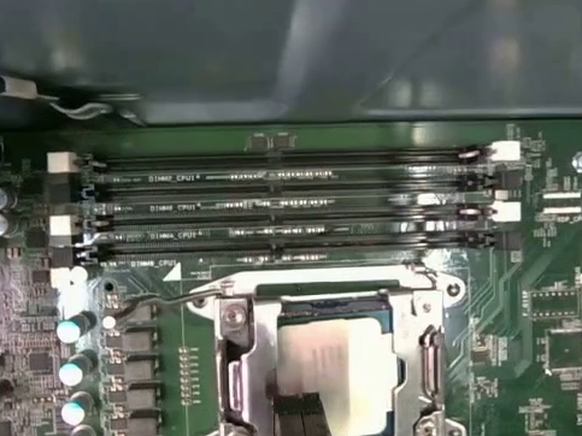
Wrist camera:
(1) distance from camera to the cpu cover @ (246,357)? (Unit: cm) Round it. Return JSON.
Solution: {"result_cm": 16}
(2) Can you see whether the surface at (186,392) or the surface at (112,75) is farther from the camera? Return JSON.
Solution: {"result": "surface at (186,392)"}
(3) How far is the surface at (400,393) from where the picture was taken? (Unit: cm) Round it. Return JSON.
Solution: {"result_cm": 17}
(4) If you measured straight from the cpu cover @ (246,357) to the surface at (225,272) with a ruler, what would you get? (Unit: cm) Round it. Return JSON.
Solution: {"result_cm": 3}
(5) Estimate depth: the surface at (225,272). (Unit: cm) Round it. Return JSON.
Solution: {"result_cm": 17}
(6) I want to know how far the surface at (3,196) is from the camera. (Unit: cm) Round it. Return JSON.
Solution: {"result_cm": 16}
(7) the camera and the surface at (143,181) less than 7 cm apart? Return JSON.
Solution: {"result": false}
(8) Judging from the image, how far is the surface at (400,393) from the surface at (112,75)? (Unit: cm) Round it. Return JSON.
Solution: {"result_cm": 14}
